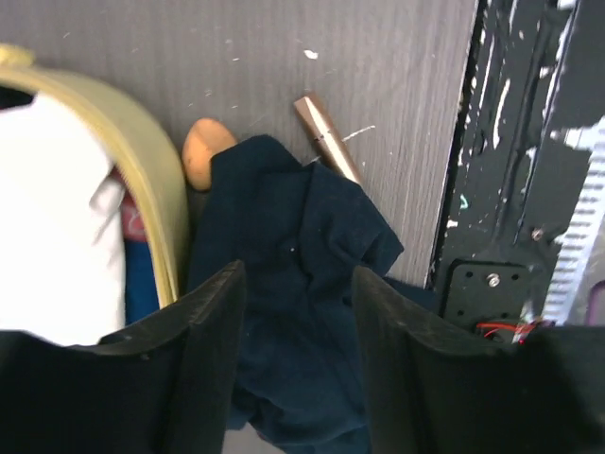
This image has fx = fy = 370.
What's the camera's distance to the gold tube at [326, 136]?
~28.0 cm.
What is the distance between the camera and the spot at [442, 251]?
~32.7 cm.
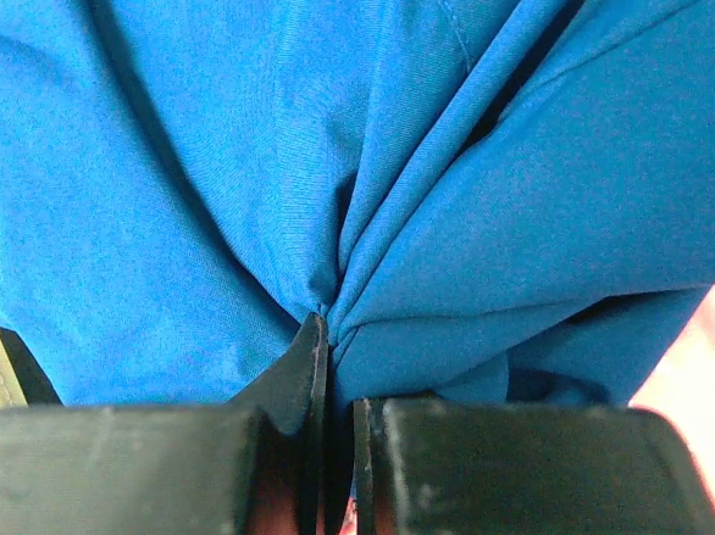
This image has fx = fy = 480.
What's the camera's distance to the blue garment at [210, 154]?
~12.9 cm.
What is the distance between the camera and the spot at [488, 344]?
~8.7 cm.
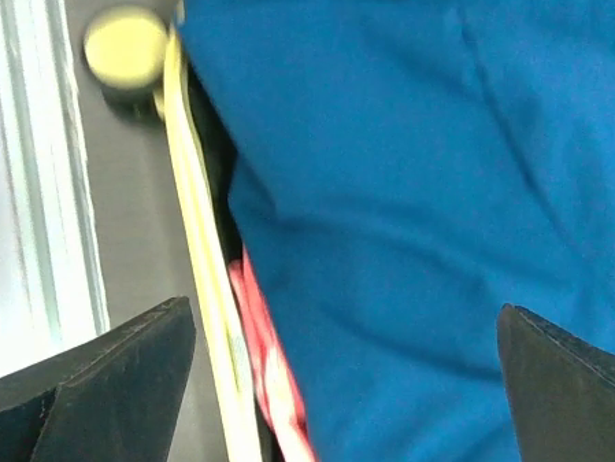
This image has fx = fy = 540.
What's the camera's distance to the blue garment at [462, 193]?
~27.1 cm.
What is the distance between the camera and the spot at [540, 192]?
~27.0 cm.
